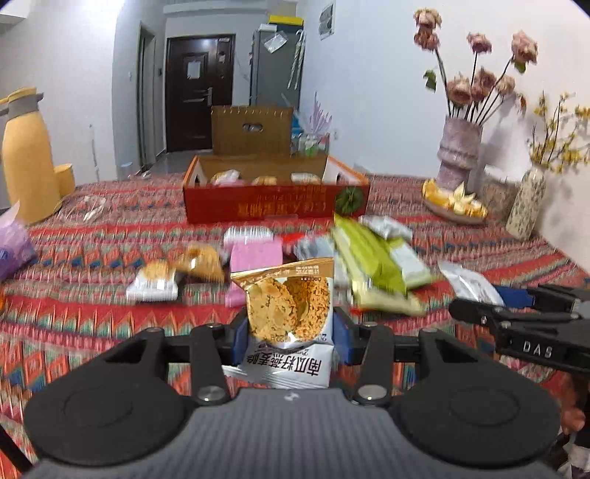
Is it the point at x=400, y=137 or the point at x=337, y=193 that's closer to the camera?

The point at x=337, y=193

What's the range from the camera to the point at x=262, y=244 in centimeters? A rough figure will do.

34 cm

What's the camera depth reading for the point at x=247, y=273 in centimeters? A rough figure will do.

15 cm

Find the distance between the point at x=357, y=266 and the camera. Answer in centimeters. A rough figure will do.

32 cm

